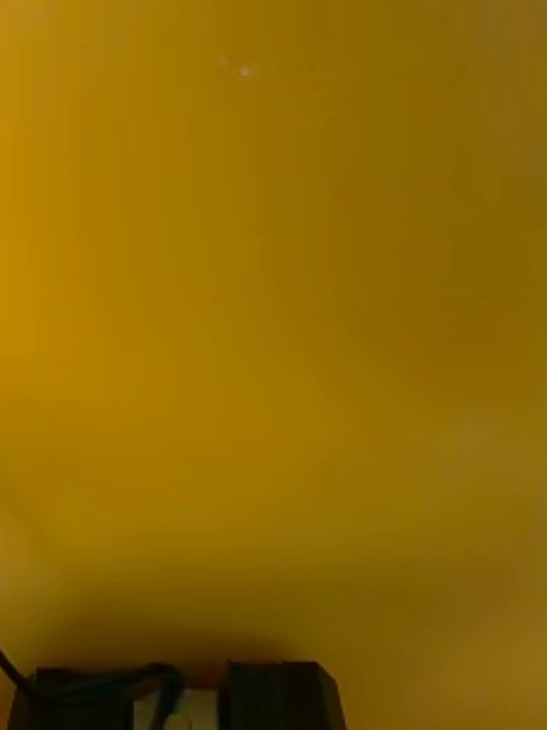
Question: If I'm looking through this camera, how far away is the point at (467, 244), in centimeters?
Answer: roughly 8 centimeters

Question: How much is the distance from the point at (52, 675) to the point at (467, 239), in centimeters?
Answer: roughly 6 centimeters

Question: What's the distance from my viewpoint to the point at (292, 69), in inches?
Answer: roughly 3 inches

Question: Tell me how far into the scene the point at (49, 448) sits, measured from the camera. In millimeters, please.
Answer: roughly 84 millimeters

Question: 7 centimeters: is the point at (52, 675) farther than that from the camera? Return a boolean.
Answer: true

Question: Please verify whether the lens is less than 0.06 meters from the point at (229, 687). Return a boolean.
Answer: false

